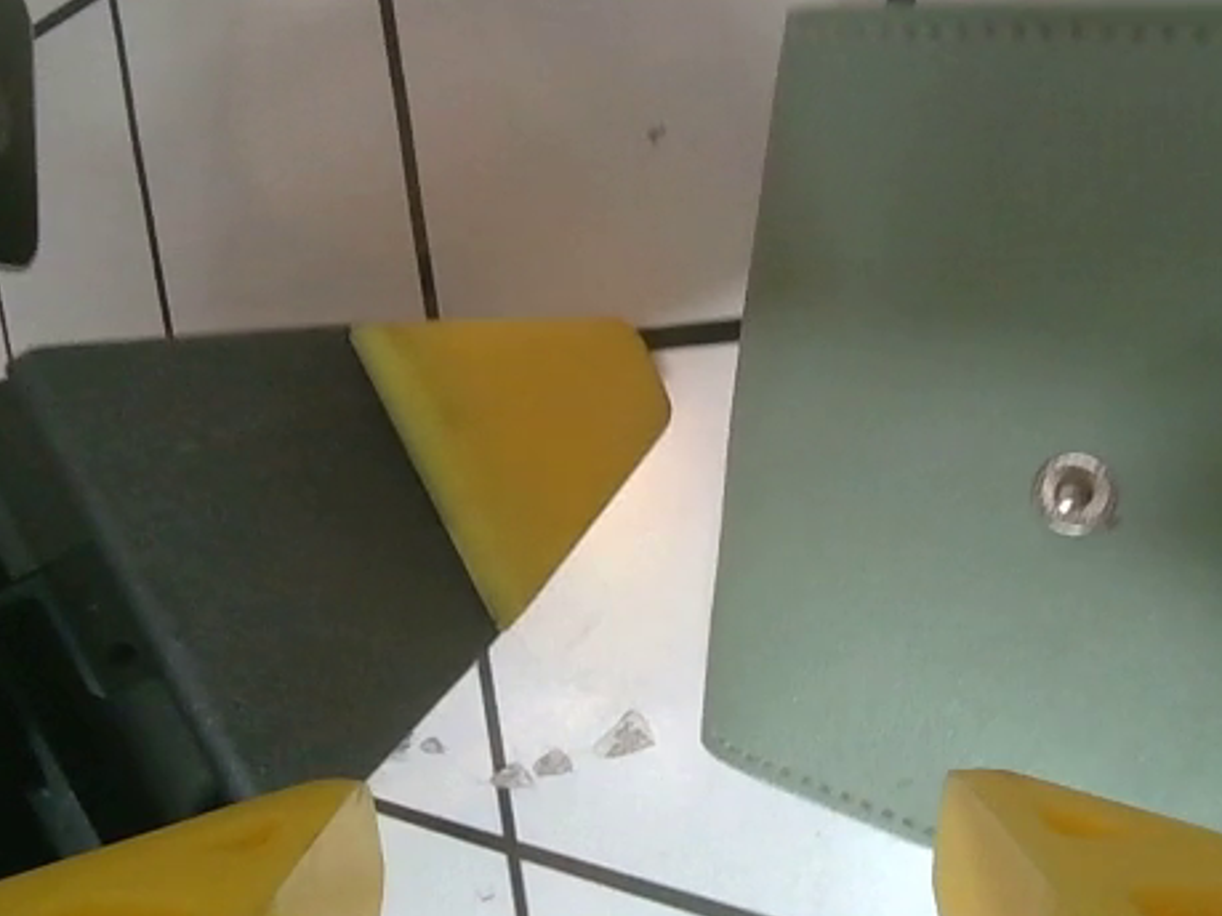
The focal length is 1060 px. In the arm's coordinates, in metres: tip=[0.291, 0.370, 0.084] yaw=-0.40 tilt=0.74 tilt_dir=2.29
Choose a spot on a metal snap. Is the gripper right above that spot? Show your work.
Metal snap: pixel (1074, 496)
Going straight down, the gripper lands at: (920, 653)
Error right in the picture ≈ 0.018 m
Error up in the picture ≈ 0.023 m
Picture right, in the arm's axes = (cos(yaw), sin(yaw)) = (cos(-0.40), sin(-0.40)) = (0.921, -0.389)
Picture up, in the arm's axes = (-sin(yaw), cos(yaw)) = (0.389, 0.921)
Move = error right × picture right + error up × picture up = 0.018 × (0.921, -0.389) + 0.023 × (0.389, 0.921) = (0.026, 0.014) m
New position = tip + move = (0.291, 0.370) + (0.026, 0.014) = (0.317, 0.384) m
Distance to move = √(0.026² + 0.014²) = 0.030 m
Lined up (within 0.02 m)? 0.030 ≥ 0.02, so no
